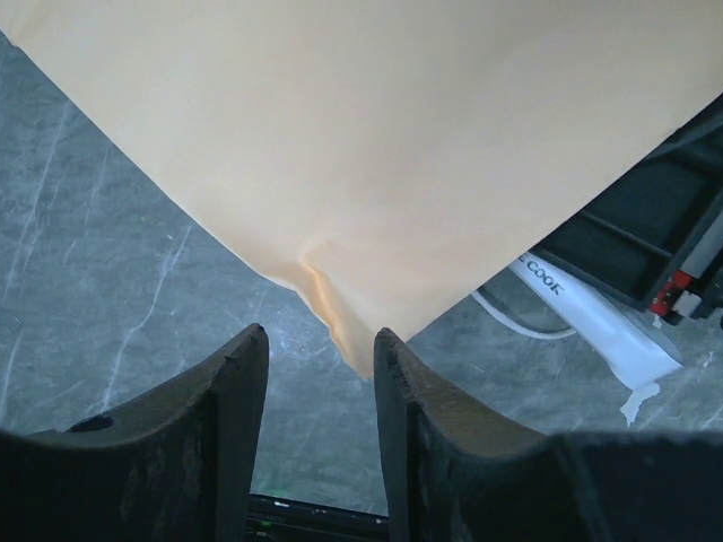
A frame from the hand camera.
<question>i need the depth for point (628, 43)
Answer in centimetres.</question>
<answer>18.7 centimetres</answer>
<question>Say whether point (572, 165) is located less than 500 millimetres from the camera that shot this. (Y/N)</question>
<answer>Y</answer>
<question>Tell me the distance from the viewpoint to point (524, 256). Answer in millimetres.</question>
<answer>218 millimetres</answer>
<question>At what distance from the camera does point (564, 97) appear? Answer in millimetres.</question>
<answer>195 millimetres</answer>
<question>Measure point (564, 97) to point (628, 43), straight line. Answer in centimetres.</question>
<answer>2.8 centimetres</answer>
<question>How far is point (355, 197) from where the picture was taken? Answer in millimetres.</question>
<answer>214 millimetres</answer>
